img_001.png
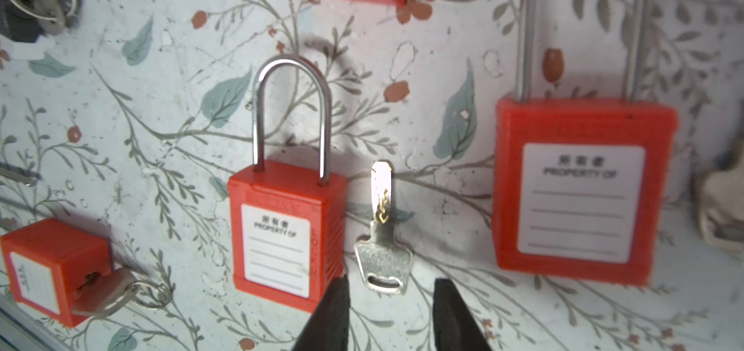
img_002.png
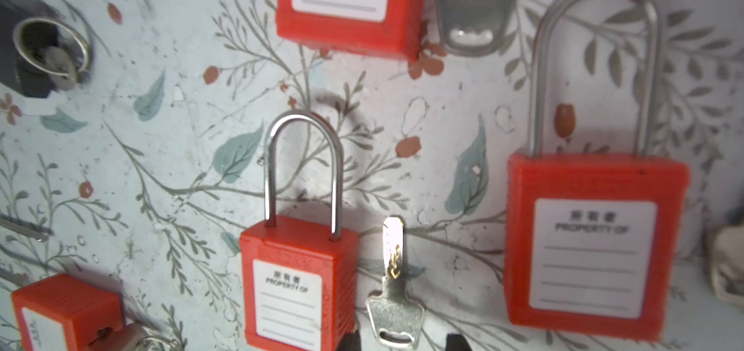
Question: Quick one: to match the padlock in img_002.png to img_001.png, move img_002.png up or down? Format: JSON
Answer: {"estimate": "up"}

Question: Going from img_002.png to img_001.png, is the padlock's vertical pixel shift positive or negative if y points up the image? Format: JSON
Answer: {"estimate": "positive"}

